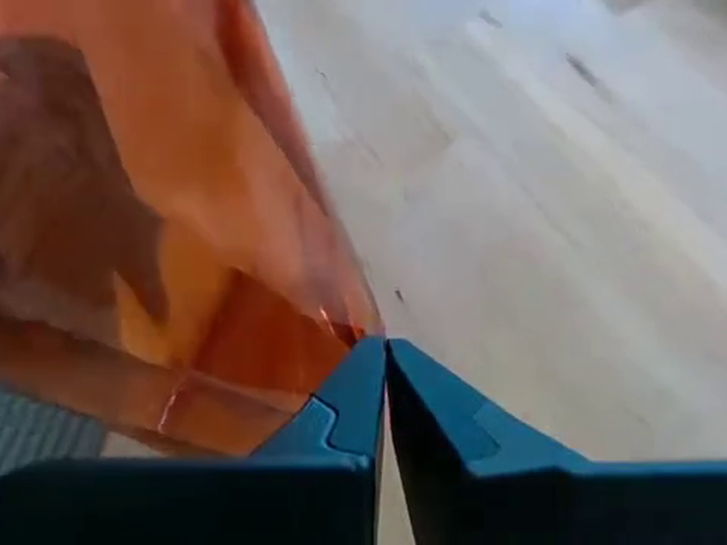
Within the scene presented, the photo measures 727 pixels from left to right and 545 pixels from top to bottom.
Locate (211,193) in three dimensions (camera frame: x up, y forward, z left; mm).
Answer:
(26, 162, 51)

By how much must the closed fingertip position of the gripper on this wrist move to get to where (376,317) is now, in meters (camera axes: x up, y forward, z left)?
(0.005, 0.048, 0.002)

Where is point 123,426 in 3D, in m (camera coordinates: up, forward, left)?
(-0.043, 0.134, 0.067)

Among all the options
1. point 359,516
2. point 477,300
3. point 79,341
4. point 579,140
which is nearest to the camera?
point 359,516

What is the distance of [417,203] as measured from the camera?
0.580ft

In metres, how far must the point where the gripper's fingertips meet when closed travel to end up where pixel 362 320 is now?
0.048

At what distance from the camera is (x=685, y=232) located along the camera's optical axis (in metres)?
0.166

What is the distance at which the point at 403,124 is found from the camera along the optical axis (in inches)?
7.64

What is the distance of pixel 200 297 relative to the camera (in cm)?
14.4

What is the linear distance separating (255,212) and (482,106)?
3.95 inches

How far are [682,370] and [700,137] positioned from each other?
9.1 cm

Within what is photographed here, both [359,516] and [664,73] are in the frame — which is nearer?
[359,516]

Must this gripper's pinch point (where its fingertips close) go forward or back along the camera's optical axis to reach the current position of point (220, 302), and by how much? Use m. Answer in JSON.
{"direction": "forward", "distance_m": 0.035}

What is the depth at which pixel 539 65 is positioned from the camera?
20.4cm

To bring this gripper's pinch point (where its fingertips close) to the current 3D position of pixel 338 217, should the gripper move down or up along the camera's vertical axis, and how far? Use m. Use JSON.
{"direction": "up", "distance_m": 0.039}

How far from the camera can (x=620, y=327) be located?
152 mm

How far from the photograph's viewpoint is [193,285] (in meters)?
0.145

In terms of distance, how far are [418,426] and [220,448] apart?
73 millimetres

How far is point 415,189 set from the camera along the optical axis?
18.0 cm

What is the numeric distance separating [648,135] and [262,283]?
0.150 meters

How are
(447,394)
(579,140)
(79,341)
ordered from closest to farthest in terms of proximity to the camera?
(447,394)
(79,341)
(579,140)

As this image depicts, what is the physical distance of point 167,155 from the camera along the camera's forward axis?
165 millimetres

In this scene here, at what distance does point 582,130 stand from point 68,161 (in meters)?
0.182

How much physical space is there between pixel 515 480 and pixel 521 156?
156mm

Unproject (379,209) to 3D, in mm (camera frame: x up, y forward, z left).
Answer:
(22, 177, -5)
